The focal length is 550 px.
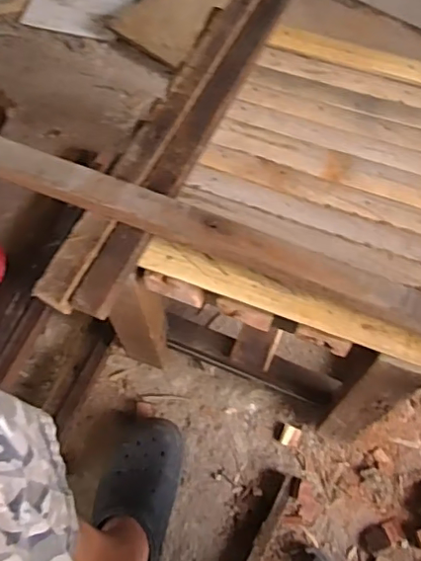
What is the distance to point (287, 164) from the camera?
59.3 cm

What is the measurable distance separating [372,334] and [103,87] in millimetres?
887

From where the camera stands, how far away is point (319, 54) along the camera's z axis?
659 millimetres

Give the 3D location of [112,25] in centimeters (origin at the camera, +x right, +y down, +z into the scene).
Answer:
(-20.8, -54.8, 121.4)

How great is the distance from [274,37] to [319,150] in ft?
0.57

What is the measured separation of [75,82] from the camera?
3.891 ft

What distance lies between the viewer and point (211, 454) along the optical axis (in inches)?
34.20

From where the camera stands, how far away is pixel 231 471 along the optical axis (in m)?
0.86

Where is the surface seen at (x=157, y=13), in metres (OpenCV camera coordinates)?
(-0.111, -0.574, 1.209)

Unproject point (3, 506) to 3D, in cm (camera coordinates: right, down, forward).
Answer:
(-16.4, 18.0, 45.1)

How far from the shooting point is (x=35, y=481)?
53.0 cm

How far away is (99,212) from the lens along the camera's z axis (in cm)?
52.0

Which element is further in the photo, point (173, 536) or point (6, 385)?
point (6, 385)

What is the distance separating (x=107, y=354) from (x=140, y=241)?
41.5cm

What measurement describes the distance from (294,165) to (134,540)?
1.712 feet

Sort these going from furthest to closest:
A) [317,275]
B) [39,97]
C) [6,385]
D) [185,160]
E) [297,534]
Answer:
[39,97], [6,385], [297,534], [185,160], [317,275]

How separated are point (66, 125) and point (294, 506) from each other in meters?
0.83

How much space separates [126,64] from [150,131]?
69.8cm

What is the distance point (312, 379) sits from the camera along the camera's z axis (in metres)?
0.78

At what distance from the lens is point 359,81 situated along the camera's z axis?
0.64m

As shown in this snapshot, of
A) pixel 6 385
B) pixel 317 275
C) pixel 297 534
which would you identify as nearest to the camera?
pixel 317 275

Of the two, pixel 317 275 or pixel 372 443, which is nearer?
pixel 317 275

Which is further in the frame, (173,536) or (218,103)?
(173,536)
